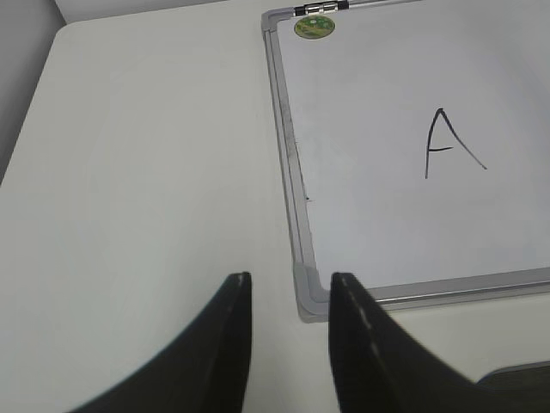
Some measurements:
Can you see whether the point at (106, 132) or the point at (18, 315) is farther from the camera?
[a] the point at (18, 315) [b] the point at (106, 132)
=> [b]
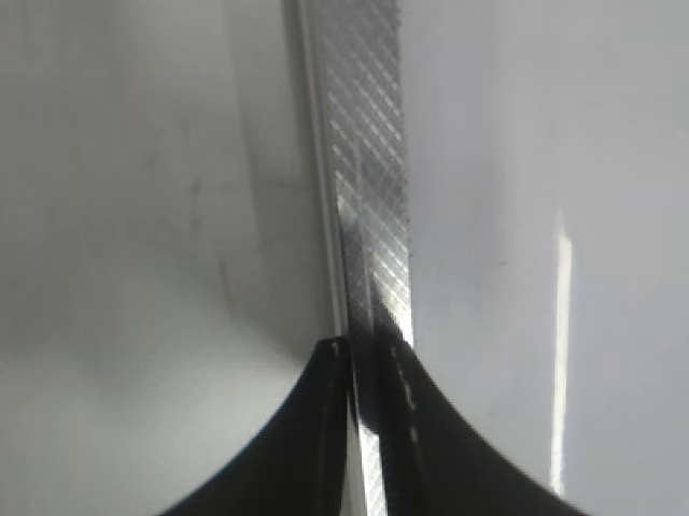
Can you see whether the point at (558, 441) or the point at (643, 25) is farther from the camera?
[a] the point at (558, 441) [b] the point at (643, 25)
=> [a]
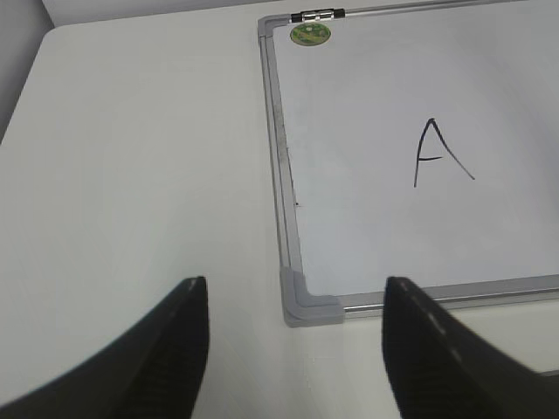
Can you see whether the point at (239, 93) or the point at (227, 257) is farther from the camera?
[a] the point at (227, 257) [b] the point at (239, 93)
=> [b]
